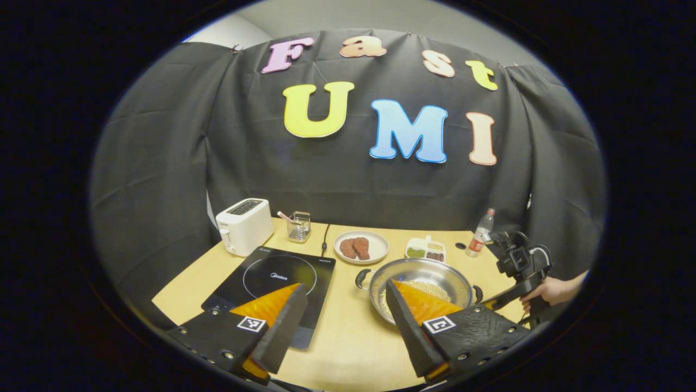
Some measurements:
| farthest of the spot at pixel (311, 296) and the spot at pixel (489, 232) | spot at pixel (489, 232) |
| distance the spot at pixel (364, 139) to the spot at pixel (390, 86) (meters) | 0.33 |
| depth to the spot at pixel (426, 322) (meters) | 0.07 |
